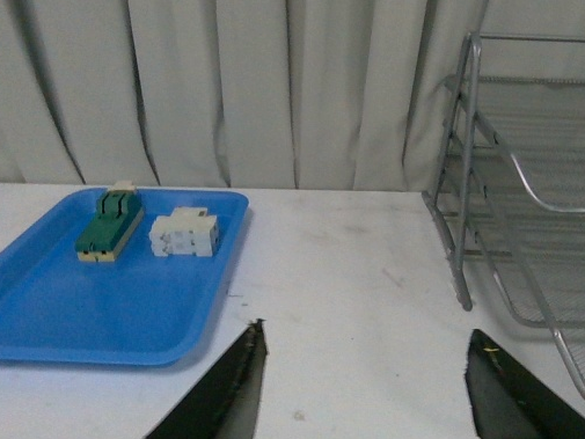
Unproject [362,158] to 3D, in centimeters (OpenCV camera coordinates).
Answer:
(10.6, -9.3, 69.8)

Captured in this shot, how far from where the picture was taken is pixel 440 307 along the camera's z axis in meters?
0.499

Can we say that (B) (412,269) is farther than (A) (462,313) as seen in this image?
Yes

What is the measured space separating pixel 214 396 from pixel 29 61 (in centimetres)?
72.4

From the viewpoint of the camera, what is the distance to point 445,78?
0.629 meters

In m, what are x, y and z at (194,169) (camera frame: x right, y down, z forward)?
(-0.155, -0.079, 0.743)

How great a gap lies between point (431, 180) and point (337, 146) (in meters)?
0.161

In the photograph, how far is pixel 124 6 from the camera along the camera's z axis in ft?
2.017

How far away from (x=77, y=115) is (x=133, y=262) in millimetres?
267

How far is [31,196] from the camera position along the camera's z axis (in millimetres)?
745

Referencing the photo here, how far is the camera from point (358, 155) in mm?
699

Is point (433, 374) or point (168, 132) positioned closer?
point (433, 374)

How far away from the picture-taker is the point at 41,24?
62.8 centimetres

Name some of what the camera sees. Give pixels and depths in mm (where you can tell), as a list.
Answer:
- rack (455, 235)
- green-and-cream switch (108, 226): 597 mm

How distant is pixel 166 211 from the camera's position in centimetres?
67.7

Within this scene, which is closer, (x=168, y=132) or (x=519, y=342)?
(x=519, y=342)

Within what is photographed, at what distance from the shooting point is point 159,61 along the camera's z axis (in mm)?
644

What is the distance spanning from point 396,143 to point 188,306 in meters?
0.381
